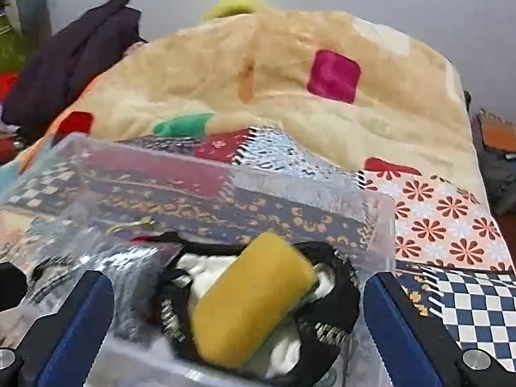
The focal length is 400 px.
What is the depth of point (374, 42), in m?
0.66
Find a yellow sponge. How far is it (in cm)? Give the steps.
Position in the image: (270, 276)
Endpoints: (200, 356), (295, 248)
Size in the image = √((295 - 200)² + (356 - 248)²) = 144 px
Actual size ≈ 6.7 cm
Distance = focal length · actual size / size in the image = 400 · 6.7 / 144 = 18.6 cm
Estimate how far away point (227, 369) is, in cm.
18.0
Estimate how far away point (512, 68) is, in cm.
124.9
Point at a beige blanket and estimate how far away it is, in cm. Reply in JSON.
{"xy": [245, 69], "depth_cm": 66.9}
